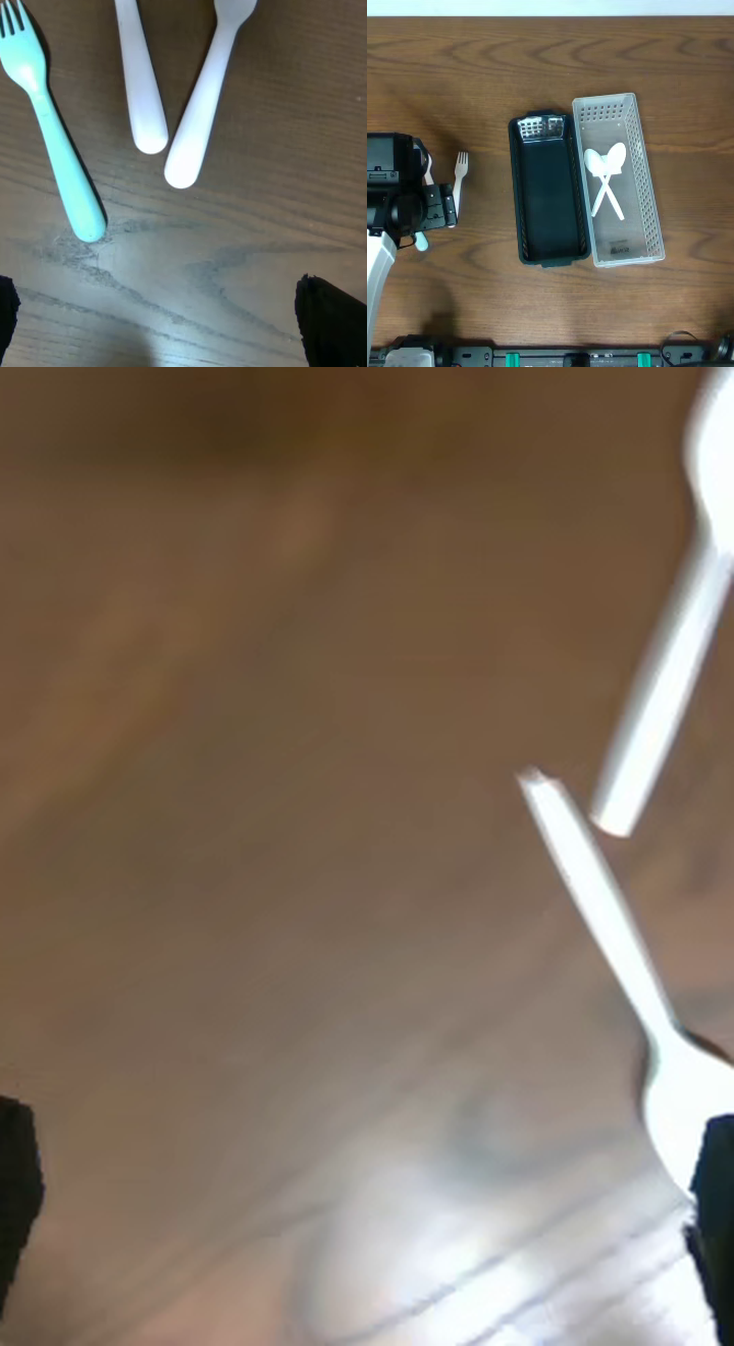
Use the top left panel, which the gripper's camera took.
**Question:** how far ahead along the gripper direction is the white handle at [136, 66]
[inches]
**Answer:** Roughly 6.0in.

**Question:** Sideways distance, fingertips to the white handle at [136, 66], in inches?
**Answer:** Left 0.4in.

